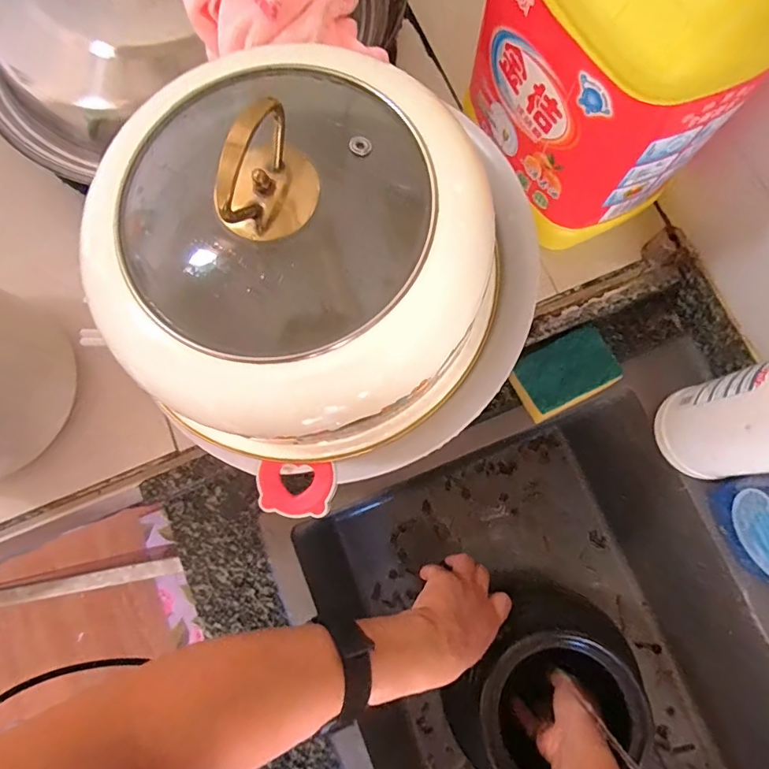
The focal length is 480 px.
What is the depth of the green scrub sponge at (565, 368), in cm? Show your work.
Edges: (517, 396), (609, 346)
Real span ≈ 9.7 cm
Span in the image = √((609 − 517)² + (396 − 346)²) = 105 px
Distance = focal length × real span ÷ span in the image = 480 × 9.7 ÷ 105 = 44.3 cm
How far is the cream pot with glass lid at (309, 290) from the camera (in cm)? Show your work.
Edges: (80, 247), (497, 247)
Real span ≈ 21.5 cm
Span in the image = 497 − 80 = 417 px
Distance = focal length × real span ÷ span in the image = 480 × 21.5 ÷ 417 = 24.7 cm
